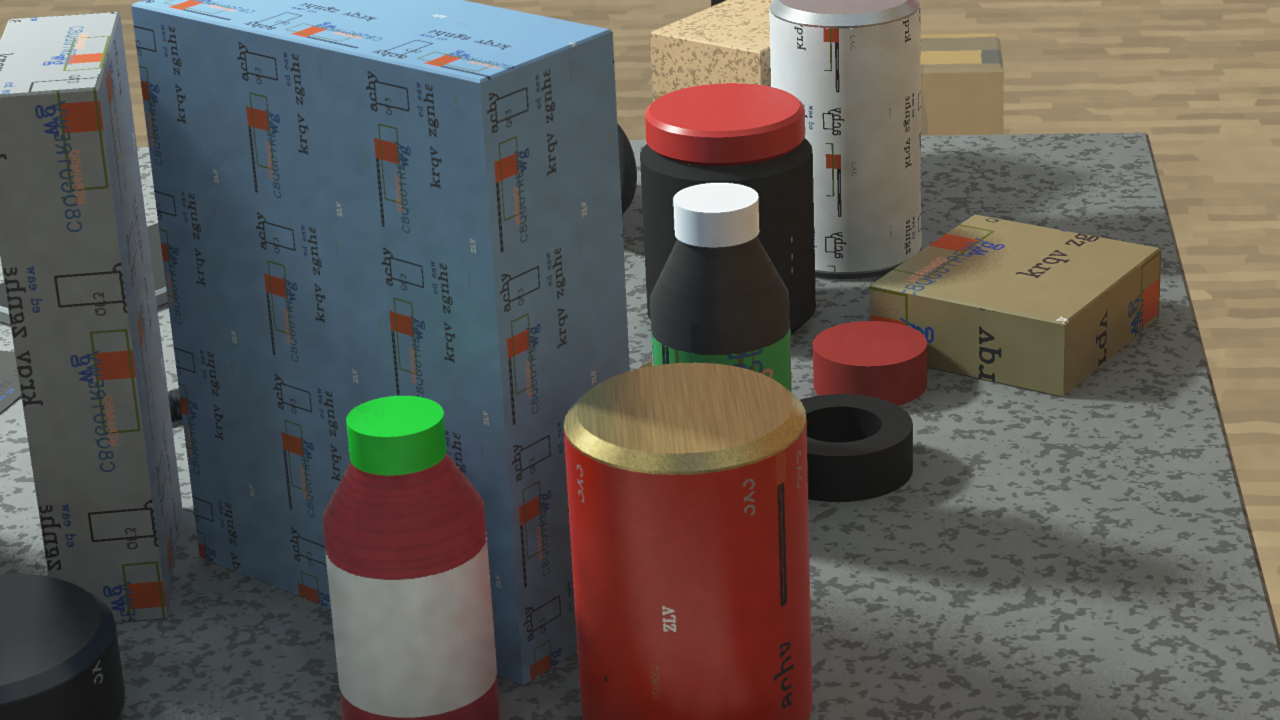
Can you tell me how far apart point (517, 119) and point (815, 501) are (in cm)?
24.3

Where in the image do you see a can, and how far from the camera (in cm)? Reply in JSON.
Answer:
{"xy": [856, 125], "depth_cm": 117.0}

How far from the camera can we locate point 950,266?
1.12 metres

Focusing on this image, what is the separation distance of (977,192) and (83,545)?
53.1 centimetres

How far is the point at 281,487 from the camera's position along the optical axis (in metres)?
0.94

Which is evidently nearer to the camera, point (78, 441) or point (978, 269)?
point (78, 441)

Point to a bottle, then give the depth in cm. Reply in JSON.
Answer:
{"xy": [409, 572], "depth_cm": 82.6}

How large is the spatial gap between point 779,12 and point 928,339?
16.7 centimetres

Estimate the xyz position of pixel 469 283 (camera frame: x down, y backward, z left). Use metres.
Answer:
(-0.024, -0.839, 0.053)

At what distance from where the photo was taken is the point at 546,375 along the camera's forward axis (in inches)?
33.93

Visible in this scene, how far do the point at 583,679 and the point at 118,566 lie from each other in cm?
18.5

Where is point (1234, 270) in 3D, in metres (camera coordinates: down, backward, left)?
(-0.112, -3.384, -0.745)

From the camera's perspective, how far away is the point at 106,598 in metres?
0.94

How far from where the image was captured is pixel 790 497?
81.3cm

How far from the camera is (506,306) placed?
2.752 feet

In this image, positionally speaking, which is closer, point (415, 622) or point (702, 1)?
point (415, 622)

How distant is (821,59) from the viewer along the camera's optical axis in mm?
1160

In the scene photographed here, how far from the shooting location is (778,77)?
1.18m
